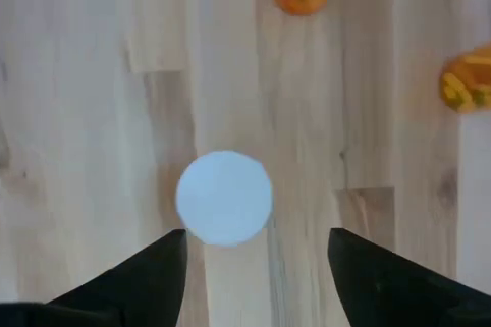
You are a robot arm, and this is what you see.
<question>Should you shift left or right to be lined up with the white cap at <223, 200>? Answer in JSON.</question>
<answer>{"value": "left"}</answer>
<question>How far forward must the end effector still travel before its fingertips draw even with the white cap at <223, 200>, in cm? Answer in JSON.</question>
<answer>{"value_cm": 4.5}</answer>
